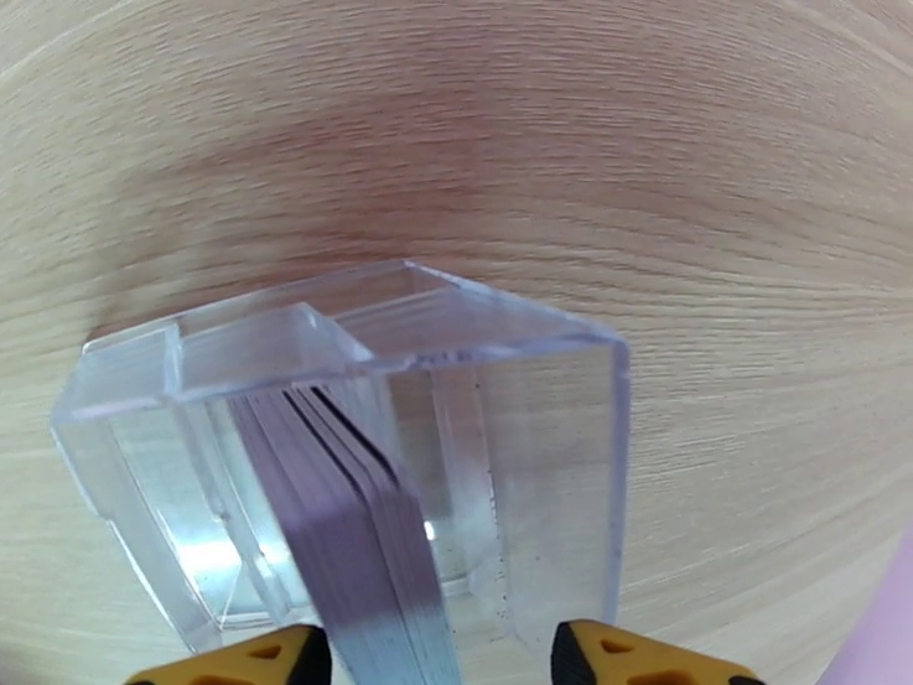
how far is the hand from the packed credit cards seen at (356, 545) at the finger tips approx. 1.3 inches
